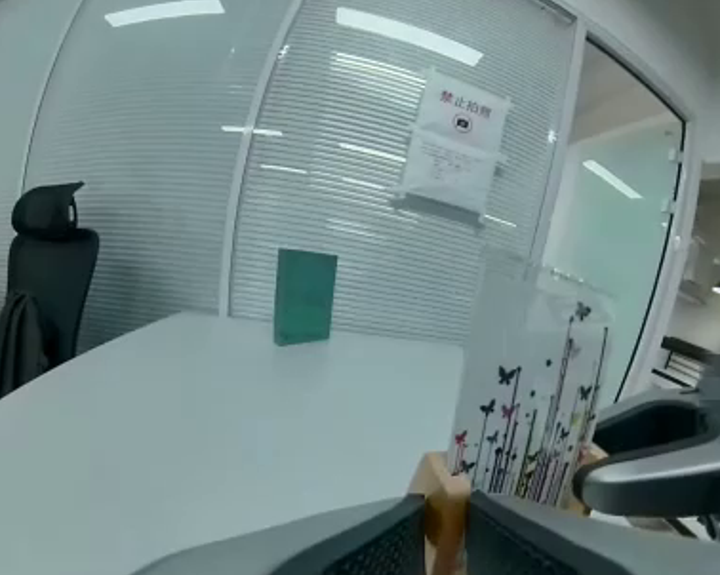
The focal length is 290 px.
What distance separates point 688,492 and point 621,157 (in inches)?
95.19

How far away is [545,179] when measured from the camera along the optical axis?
101.7cm

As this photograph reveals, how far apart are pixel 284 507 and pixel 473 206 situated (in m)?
1.058

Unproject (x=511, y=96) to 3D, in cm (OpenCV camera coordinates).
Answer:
(53.8, -80.6, 99.1)

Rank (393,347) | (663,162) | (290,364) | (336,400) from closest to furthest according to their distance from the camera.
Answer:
1. (336,400)
2. (290,364)
3. (393,347)
4. (663,162)

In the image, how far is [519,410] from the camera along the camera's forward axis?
87 millimetres

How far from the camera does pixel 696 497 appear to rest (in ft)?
0.145

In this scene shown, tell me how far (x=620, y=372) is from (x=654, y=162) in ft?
4.687

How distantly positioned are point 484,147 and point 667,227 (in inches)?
51.43

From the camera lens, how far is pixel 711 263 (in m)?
2.512

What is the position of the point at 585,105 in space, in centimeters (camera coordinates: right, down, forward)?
(143.9, -140.7, 153.7)

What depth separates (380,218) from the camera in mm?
1035

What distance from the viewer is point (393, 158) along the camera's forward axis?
40.04 inches

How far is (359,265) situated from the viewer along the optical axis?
41.24 inches

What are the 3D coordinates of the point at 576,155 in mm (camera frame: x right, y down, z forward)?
(1655, -1205, 1906)

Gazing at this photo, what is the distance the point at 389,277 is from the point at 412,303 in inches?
5.08

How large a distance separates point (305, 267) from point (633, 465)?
0.816m

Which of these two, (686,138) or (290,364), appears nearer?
(290,364)

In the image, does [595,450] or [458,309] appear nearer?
[595,450]

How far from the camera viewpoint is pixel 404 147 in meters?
1.014

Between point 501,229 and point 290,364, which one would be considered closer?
point 290,364

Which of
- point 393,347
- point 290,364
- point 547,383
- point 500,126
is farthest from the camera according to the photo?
point 500,126

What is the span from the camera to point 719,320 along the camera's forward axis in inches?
90.45
